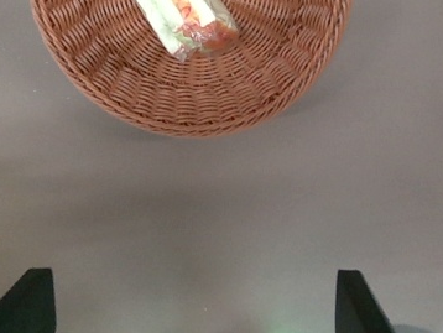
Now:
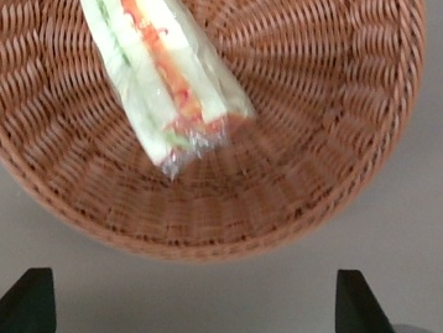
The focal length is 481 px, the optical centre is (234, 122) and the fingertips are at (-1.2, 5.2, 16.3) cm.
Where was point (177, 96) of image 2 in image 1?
[183, 10]
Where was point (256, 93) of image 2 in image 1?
[239, 15]
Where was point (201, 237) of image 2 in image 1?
[202, 119]
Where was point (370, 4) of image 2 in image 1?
out of view
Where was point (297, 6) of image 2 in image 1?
out of view
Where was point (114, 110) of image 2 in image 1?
[136, 31]
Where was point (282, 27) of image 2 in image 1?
out of view
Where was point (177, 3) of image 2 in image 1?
out of view
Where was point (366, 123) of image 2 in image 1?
[317, 33]
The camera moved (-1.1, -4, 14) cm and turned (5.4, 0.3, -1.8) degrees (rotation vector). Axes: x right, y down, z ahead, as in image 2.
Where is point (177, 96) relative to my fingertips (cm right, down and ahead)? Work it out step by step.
Match in image 1: (183, 10)
Lens distortion: small
Without the rotation = (183, 10) rotated by (-5.4, -0.3, 1.8) degrees = (184, 55)
Parallax in y = 55 − 96 = -41 px
Pixels from centre = 55 − 122 = -67 px
Depth = (focal length × move down − pixels from centre × move ahead) / parallax = (481 × (-4) − (-67) × 14) / (-41) = (-1924 − (-938)) / (-41) = -986 / (-41) = 24.0 cm
Right of the camera = (x − centre x) × depth / focal length = (177 − 234) × 24.0 / 481 = -2.8 cm
Down from the camera = (y − centre y) × depth / focal length = (96 − 122) × 24.0 / 481 = -1.3 cm
Offset = (right, down, depth) − fingertips = (-2.8, -1.3, 24.0) − (-1.2, 5.2, 16.3) = (-1.6, -6.5, 7.7) cm
Is that point where the fingertips would close? no
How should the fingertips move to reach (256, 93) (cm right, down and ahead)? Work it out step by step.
Match in image 1: (239, 15)
Lens distortion: small
Without the rotation = (239, 15) rotated by (-5.4, -0.3, 1.8) degrees = (239, 62)
Parallax in y = 62 − 93 = -31 px
Pixels from centre = 62 − 122 = -60 px
Depth = (focal length × move down − pixels from centre × move ahead) / parallax = (481 × (-4) − (-60) × 14) / (-31) = (-1924 − (-840)) / (-31) = -1084 / (-31) = 35.0 cm
Right of the camera = (x − centre x) × depth / focal length = (256 − 234) × 35.0 / 481 = 1.6 cm
Down from the camera = (y − centre y) × depth / focal length = (93 − 122) × 35.0 / 481 = -2.1 cm
Offset = (right, down, depth) − fingertips = (1.6, -2.1, 35.0) − (-1.2, 5.2, 16.3) = (2.8, -7.3, 18.7) cm
Is that point where the fingertips would close? no
